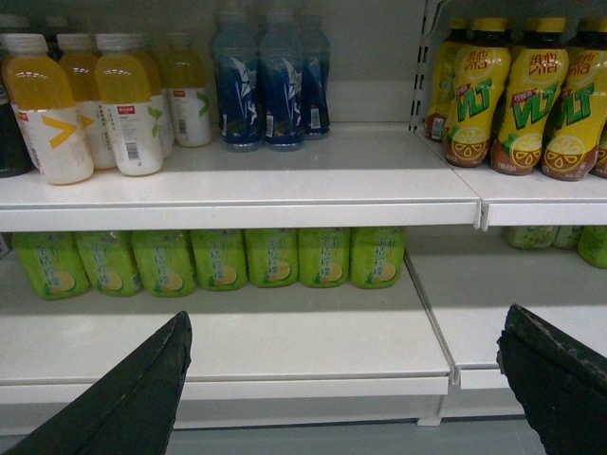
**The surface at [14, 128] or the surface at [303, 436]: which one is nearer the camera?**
The surface at [14, 128].

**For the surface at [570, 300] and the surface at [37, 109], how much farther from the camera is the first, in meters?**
Around 0.252 m.

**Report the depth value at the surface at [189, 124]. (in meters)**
Around 0.673 m.

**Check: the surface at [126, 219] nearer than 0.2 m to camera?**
Nope.

